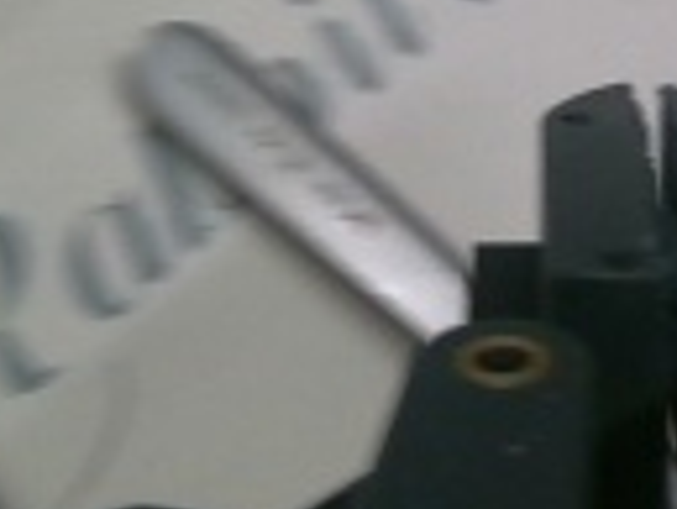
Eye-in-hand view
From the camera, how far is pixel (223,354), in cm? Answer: 13.2 cm
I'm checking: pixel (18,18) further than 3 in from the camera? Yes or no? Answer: yes
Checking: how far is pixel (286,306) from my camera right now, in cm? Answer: 13.4 cm
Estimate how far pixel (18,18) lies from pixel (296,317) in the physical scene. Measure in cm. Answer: 5.2 cm
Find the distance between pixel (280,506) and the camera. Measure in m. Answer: 0.125 m
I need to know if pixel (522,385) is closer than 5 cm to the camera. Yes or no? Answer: no
